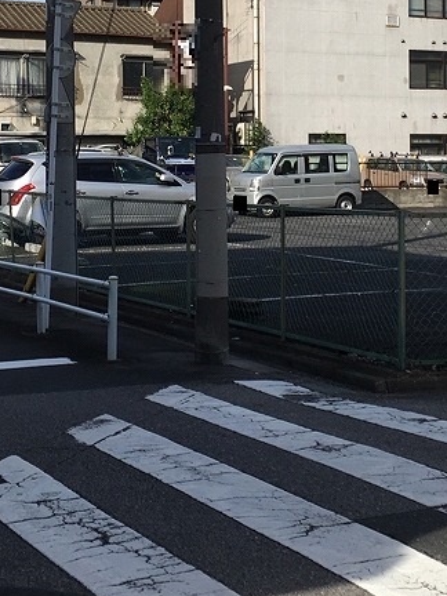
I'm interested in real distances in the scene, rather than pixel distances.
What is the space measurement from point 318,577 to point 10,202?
620 inches

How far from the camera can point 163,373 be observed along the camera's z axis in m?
10.8

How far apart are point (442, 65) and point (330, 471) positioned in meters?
46.7

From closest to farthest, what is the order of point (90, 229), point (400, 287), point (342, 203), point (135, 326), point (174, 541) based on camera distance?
1. point (174, 541)
2. point (400, 287)
3. point (135, 326)
4. point (90, 229)
5. point (342, 203)

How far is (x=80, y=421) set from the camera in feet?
28.6

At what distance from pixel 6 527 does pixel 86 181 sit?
1736cm

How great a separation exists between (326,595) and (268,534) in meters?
0.87

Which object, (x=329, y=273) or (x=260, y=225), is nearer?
(x=329, y=273)

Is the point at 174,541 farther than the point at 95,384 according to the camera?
No

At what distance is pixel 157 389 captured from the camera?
32.7ft

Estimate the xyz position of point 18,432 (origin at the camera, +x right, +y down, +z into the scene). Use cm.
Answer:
(-142, 92, 835)

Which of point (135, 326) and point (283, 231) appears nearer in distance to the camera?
point (283, 231)

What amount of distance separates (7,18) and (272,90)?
11307 mm

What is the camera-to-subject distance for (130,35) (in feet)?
149

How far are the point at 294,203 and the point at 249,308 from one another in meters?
20.3

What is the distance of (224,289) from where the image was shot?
433 inches

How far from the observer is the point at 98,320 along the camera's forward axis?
47.1ft

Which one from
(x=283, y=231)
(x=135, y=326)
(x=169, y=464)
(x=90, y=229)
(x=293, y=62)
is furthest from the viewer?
(x=293, y=62)

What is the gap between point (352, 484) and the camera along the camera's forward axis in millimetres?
6967

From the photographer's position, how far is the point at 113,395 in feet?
31.9

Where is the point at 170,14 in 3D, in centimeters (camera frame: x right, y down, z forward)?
(-258, -1358, 5511)

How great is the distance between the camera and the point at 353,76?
162 ft

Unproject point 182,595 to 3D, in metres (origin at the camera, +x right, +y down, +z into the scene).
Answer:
(-0.17, 1.25, 5.22)
